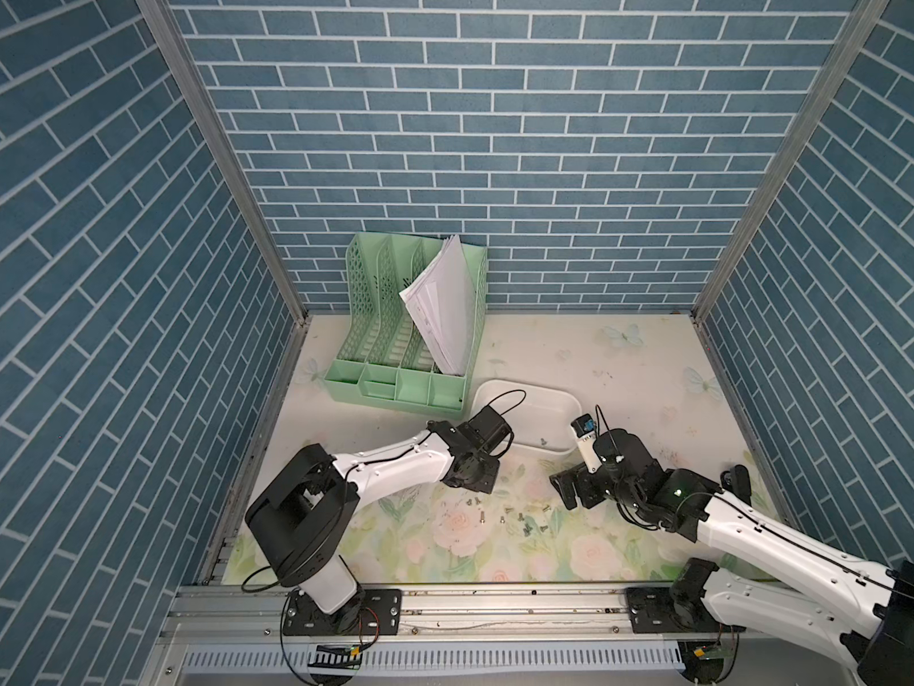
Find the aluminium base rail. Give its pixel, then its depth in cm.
(452, 635), 73.3 cm
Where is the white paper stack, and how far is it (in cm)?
(440, 300), 92.3 cm
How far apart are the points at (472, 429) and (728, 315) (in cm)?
85.3
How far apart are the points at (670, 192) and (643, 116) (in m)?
0.207
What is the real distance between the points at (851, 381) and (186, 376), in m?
1.223
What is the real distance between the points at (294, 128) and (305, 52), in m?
0.149
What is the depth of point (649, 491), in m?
0.601
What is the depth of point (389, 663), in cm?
70.5
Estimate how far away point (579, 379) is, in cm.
108.8
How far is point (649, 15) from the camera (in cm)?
72.3
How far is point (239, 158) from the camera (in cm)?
91.3
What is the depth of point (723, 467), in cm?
93.4
